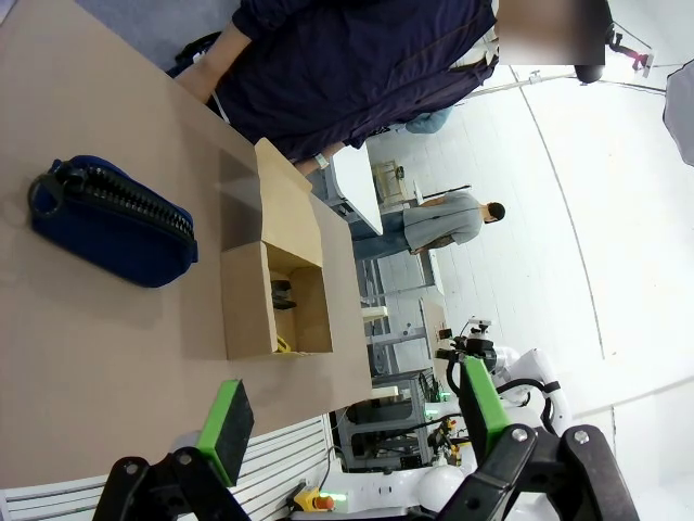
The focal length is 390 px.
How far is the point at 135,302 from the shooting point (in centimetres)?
44.4

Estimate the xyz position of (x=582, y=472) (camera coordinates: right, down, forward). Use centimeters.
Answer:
(6.1, 5.3, 7.9)

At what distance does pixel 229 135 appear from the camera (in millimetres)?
736

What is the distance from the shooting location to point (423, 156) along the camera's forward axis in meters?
4.801

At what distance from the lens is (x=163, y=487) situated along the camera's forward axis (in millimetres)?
87

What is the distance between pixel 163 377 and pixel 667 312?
15.041 feet

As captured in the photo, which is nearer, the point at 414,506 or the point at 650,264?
the point at 414,506

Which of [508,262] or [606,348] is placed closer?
[606,348]

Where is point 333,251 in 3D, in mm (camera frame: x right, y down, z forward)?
(-42, -44, 1163)

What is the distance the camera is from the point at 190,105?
62.5 cm

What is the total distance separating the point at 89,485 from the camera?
0.379 metres

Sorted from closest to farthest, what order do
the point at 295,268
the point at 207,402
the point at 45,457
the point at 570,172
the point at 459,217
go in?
the point at 45,457, the point at 207,402, the point at 295,268, the point at 459,217, the point at 570,172

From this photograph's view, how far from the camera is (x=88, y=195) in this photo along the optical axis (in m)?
0.321

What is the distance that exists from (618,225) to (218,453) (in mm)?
4701

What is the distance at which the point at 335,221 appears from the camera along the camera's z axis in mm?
1233

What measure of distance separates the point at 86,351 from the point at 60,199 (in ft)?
0.546

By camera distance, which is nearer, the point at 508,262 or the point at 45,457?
the point at 45,457

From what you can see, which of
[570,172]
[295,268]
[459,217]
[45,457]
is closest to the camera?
[45,457]

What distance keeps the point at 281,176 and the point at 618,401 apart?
4157 mm

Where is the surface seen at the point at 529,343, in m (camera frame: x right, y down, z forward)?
(1.928, 0.818, 3.816)

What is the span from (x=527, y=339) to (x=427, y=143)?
2.683 m

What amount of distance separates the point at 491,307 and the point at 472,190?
1403mm

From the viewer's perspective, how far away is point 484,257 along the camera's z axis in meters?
4.226
